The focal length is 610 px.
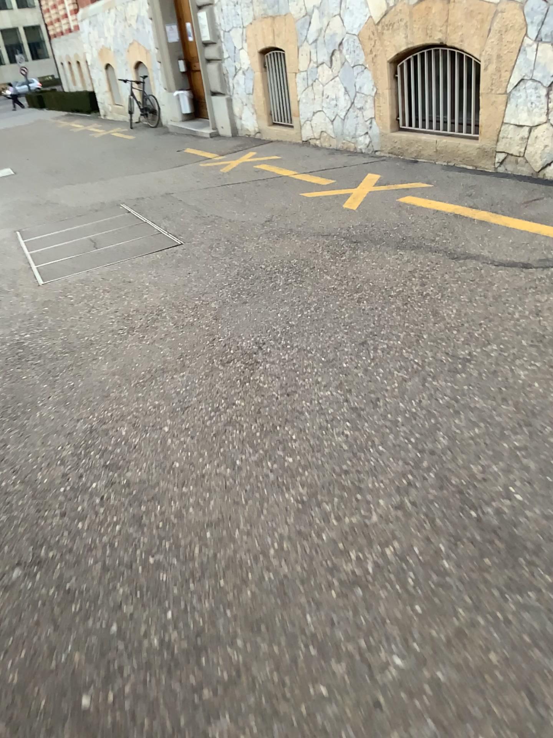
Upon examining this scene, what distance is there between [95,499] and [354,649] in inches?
45.0

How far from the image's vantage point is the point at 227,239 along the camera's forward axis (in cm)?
497

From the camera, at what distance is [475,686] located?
4.50 ft

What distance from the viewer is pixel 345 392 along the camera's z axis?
2.60 meters

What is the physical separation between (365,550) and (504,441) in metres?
0.68

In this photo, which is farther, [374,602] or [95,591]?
[95,591]

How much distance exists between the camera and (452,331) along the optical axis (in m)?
2.90

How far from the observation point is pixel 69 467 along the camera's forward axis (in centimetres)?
246

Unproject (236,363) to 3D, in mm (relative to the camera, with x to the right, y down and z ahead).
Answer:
(-192, 11, 3004)

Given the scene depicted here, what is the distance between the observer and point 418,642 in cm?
149

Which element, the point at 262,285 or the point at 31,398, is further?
the point at 262,285

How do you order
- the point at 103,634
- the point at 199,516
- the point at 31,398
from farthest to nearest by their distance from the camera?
the point at 31,398, the point at 199,516, the point at 103,634

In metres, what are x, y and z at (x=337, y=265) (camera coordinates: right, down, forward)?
(0.41, -0.63, 4.03)

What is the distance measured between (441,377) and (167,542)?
131cm

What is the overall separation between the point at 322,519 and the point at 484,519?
0.49 meters

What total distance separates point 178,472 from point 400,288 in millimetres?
1822

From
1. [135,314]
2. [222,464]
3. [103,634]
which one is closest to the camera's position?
[103,634]

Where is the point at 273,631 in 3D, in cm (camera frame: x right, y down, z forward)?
(0, 71, 160)

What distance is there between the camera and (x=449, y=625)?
59.8 inches

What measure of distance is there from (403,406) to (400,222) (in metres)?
2.52

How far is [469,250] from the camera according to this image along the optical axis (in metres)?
3.80

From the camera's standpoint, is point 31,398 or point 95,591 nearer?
point 95,591

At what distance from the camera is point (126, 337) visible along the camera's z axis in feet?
11.7
